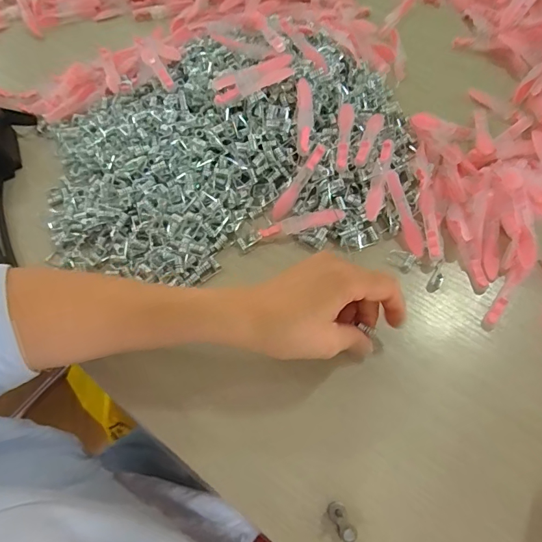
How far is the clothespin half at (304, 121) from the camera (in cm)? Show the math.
Opposite edges: (304, 78), (305, 155)
True span ≈ 7.2 cm
Apparent span = √((305 − 304)² + (155 − 78)²) = 77 px
Focal length ≈ 420 px
Distance from the camera = focal length × true span ÷ apparent span = 420 × 7.2 ÷ 77 = 39.3 cm
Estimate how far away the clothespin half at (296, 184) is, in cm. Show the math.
Opposite edges: (323, 145), (273, 221)
True span ≈ 8.4 cm
Apparent span = √((323 − 273)² + (221 − 145)²) = 91 px
Distance from the camera = focal length × true span ÷ apparent span = 420 × 8.4 ÷ 91 = 38.8 cm
